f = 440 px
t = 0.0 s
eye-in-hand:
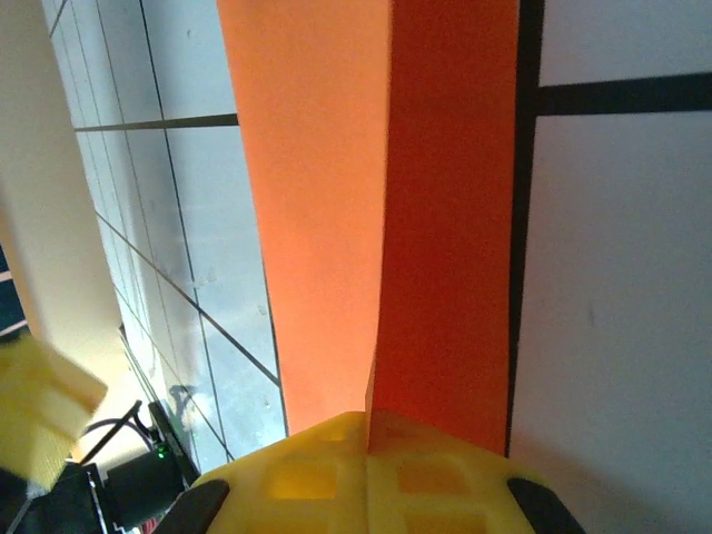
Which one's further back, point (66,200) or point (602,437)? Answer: point (66,200)
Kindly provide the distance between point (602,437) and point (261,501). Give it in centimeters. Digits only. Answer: 5.2
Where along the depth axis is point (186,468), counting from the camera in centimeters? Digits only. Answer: 42.6
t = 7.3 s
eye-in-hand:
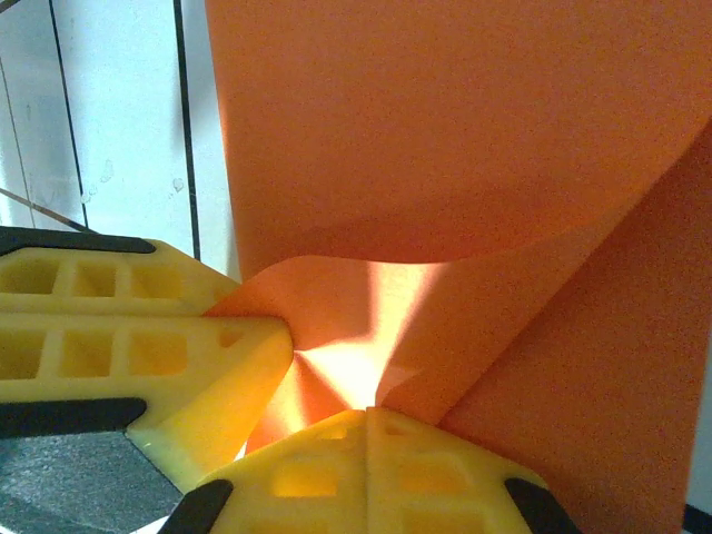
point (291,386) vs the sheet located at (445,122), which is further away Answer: point (291,386)
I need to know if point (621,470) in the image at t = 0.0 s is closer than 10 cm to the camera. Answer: Yep.
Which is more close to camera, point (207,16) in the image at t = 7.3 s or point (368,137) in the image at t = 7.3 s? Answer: point (368,137) in the image at t = 7.3 s
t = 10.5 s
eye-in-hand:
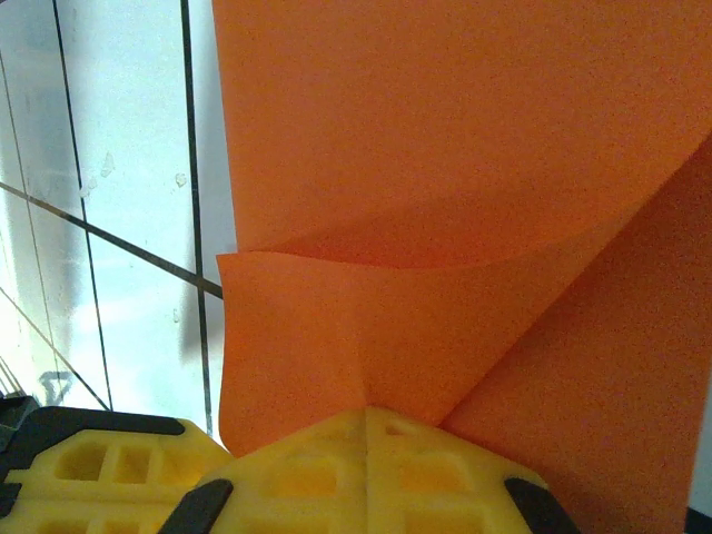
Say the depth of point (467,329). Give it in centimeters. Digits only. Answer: 7.1
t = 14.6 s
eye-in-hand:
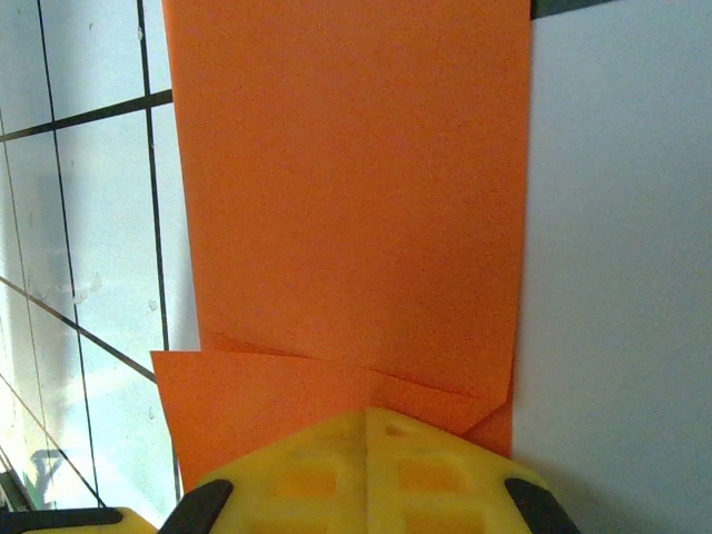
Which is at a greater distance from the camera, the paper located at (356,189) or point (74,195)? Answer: point (74,195)
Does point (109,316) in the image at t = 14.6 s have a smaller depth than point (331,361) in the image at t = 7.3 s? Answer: Nope.
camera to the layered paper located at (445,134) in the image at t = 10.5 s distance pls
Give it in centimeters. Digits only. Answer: 6.9
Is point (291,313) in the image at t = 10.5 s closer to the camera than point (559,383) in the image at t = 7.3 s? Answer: Nope.
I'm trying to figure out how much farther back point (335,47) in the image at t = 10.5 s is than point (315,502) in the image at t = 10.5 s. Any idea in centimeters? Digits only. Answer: 2.1
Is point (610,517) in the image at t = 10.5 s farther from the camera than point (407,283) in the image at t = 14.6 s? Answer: Nope.
